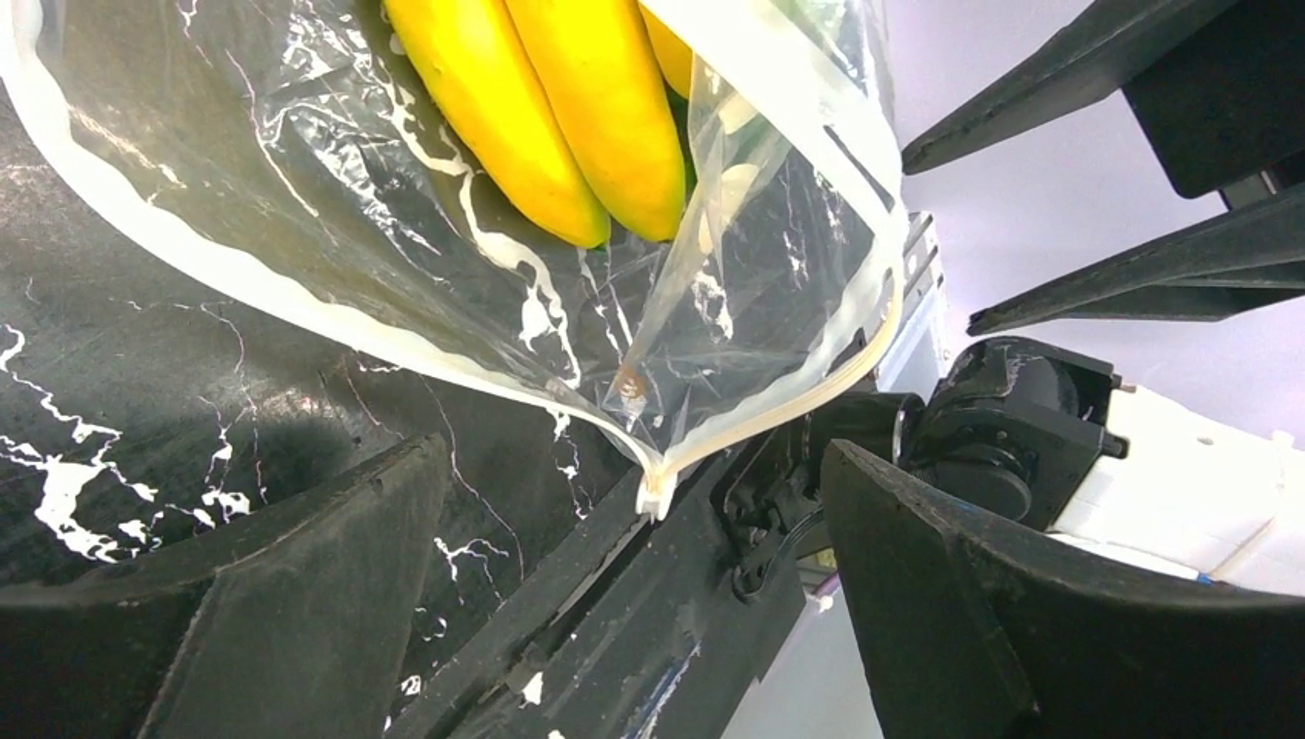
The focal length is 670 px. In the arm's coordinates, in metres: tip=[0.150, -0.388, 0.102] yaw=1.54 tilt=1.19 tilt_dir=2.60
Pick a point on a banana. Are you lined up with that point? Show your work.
Banana: at (571, 108)
Spot straight below the gripper: (411, 444)
Gap right in the image ≈ 0.015 m
Gap up in the image ≈ 0.097 m
Image right, in the arm's axes = (cos(yaw), sin(yaw)) = (cos(1.54), sin(1.54)) = (0.031, 1.000)
Image up, in the arm's axes = (-sin(yaw), cos(yaw)) = (-1.000, 0.031)
Move = gap right × image right + gap up × image up = 0.015 × (0.031, 1.000) + 0.097 × (-1.000, 0.031) = (-0.097, 0.018) m
New position = tip + move = (0.150, -0.388) + (-0.097, 0.018) = (0.053, -0.370) m
Length of the move = √((-0.097)² + 0.018²) = 0.099 m
Lined up (within 0.02 m)? 0.099 ≥ 0.02, so no
